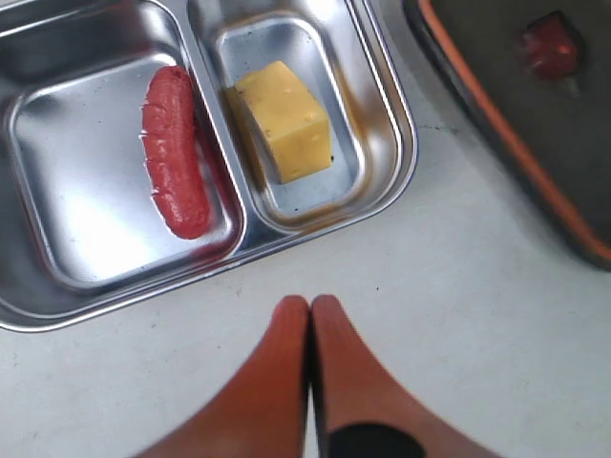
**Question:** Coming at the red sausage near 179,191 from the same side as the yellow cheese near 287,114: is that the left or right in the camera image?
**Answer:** Right.

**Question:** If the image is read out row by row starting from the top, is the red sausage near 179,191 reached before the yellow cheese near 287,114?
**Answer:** No.

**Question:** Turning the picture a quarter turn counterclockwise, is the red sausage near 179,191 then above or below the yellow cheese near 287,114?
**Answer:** Below.

